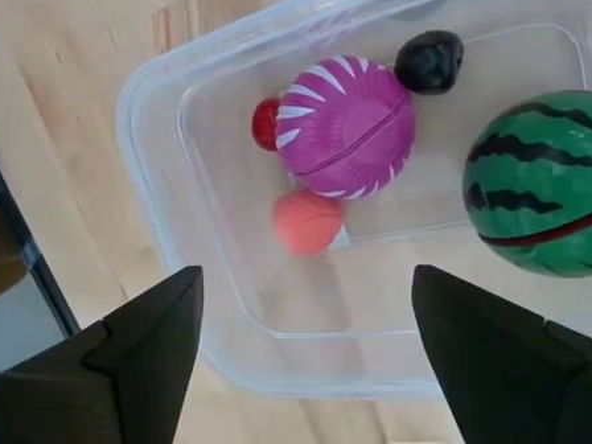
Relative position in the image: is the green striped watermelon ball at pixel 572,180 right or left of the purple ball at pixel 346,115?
right
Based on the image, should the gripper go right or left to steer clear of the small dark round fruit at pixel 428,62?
left
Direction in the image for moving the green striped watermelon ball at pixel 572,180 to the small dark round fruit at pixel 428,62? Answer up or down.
up
